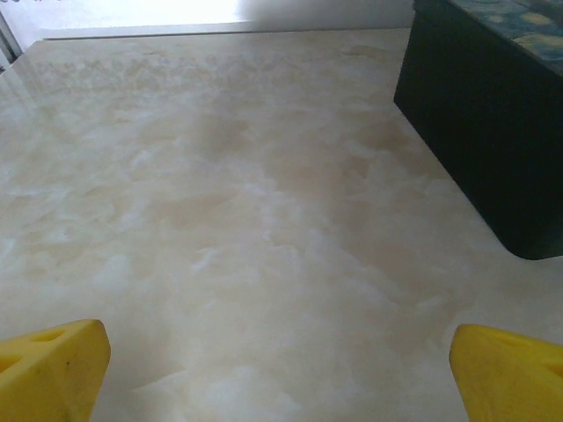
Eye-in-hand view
Is it the case that the dark box at pixel (x=493, y=123) lies farther from the camera than the point at (x=370, y=163)? Reply YES or NO.
NO.
Tell me the distance between the camera and the bare table at pixel (x=220, y=220).
8.2in.
How far is the point at (x=74, y=63) from where the picture was taken?
13.8in.
Calculate the distance from the dark box at pixel (x=493, y=123) to the bare table at pixel (x=220, y=220).
6.4in.
please estimate depth for the point at (x=454, y=240)
7.7in.
How distant is the point at (x=454, y=240) from the point at (x=559, y=357)?
5.2in.
What's the straight distance from the point at (x=478, y=280) over to the point at (x=370, y=163)?
4.0in.
the point at (x=559, y=357) vs the point at (x=285, y=21), which is further away
The point at (x=285, y=21).
